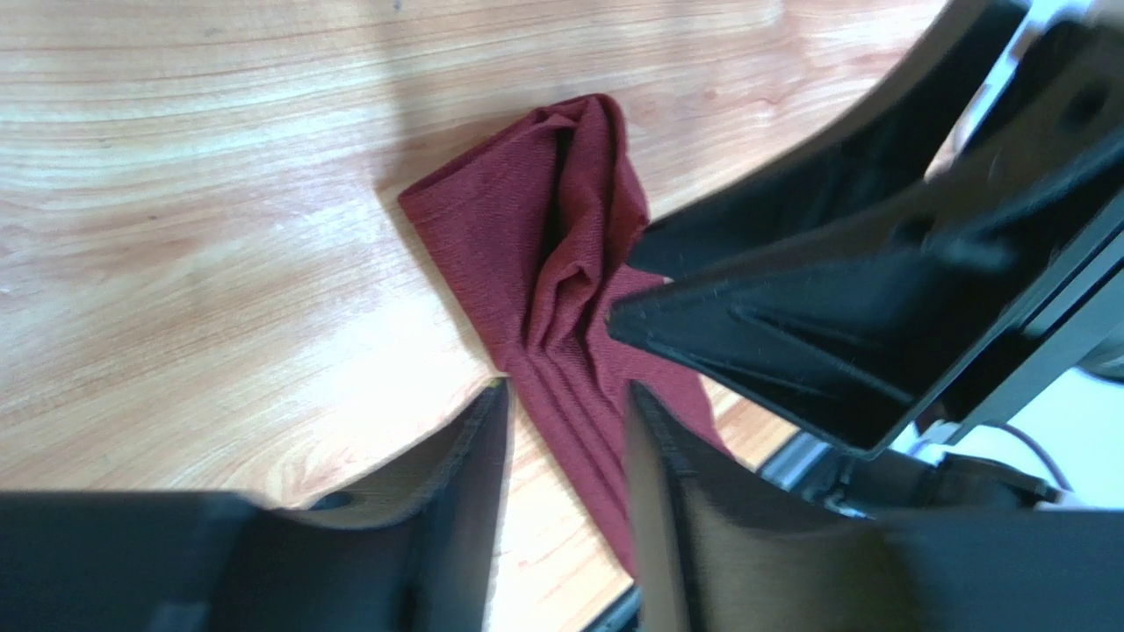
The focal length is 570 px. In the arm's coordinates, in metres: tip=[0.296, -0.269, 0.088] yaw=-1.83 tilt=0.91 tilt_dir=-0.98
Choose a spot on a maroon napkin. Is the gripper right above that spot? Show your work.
Maroon napkin: at (529, 211)
Going straight down, the gripper lands at: (426, 332)
Gap right in the picture ~ 0.036 m
Gap up in the picture ~ 0.043 m
Picture right, in the arm's axes = (cos(yaw), sin(yaw)) = (cos(-1.83), sin(-1.83)) = (-0.256, -0.967)
Picture up, in the arm's axes = (-sin(yaw), cos(yaw)) = (0.967, -0.256)
Move = gap right * picture right + gap up * picture up = 0.036 * (-0.256, -0.967) + 0.043 * (0.967, -0.256) = (0.032, -0.046) m
New position = tip + move = (0.296, -0.269) + (0.032, -0.046) = (0.328, -0.315) m
Length of the move = sqrt(0.032**2 + (-0.046)**2) = 0.056 m
Lined up (within 0.02 m)? 0.056 >= 0.02, so no
